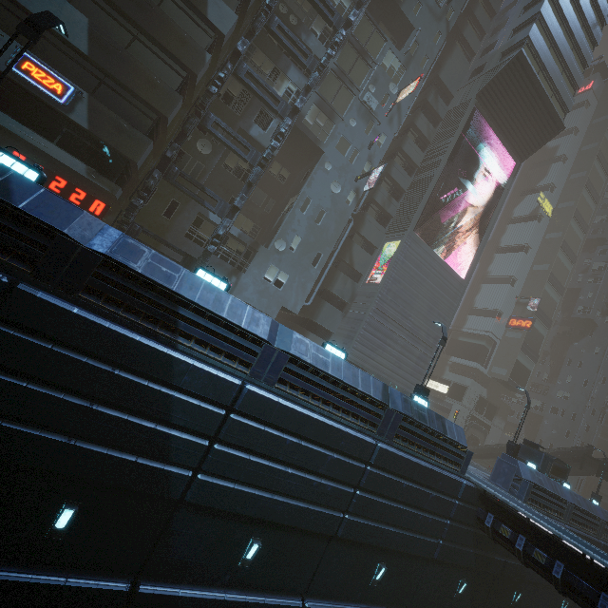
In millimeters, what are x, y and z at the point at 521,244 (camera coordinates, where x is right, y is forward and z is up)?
(35279, 49406, 9650)

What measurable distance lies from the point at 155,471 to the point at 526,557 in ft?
51.0

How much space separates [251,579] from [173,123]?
866 inches

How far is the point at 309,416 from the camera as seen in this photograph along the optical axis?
1016 centimetres

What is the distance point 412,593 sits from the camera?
13422mm

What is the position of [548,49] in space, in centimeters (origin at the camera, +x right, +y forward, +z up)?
(2253, 2800, 2341)

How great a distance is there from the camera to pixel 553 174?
167 feet

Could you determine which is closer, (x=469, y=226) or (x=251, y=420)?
(x=251, y=420)

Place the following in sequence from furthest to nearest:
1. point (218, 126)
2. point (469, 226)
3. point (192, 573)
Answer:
point (469, 226) > point (218, 126) > point (192, 573)

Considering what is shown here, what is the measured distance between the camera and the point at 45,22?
891cm

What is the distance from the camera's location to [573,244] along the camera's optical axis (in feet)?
163

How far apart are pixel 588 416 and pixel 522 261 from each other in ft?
92.7

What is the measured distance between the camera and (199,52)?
16.6 meters

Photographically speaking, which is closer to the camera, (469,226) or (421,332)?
(421,332)

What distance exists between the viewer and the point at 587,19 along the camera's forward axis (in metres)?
30.5

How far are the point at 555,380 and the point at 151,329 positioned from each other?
72.9 meters

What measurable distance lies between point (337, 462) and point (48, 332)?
9.44 metres

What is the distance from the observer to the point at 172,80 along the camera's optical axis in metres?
16.4

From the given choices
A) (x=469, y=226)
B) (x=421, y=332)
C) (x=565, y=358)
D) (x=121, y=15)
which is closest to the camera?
(x=121, y=15)

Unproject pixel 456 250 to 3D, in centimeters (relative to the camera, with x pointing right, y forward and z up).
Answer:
(1704, 3397, 600)

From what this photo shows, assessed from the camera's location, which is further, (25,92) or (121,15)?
(121,15)

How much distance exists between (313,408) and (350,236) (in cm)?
2071

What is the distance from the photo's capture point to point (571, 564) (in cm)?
1151
